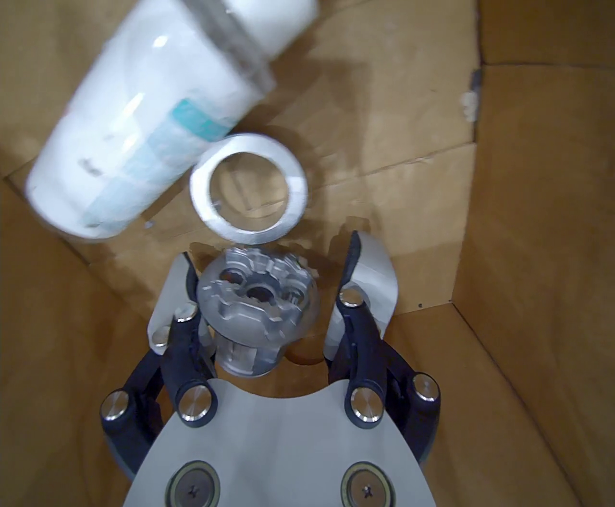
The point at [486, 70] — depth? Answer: 84 mm
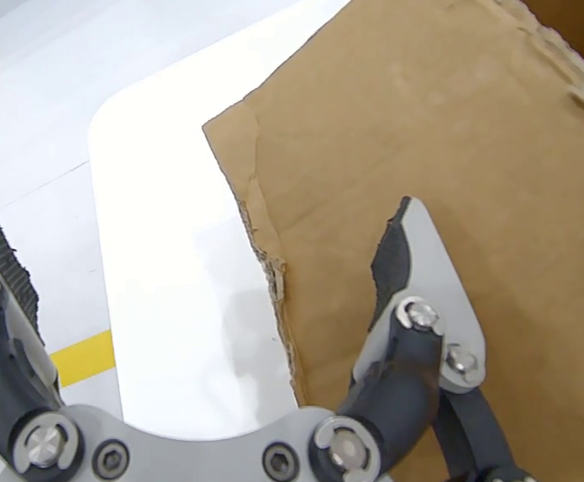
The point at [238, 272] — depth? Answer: 283 mm
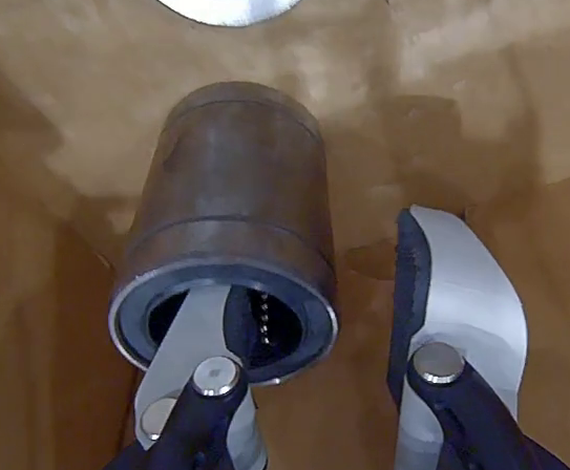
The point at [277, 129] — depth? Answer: 142 mm
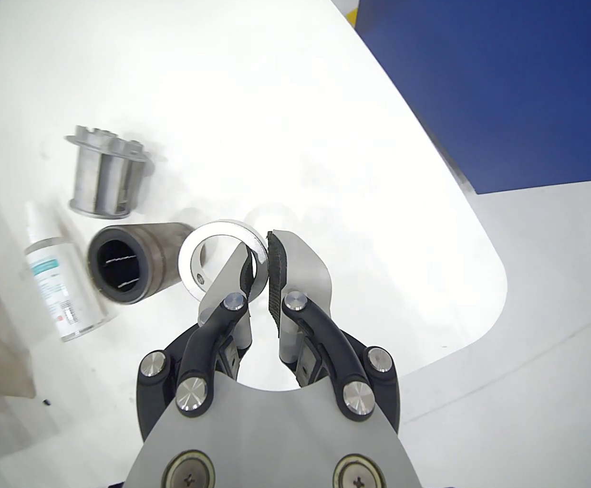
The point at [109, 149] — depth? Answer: 156 mm
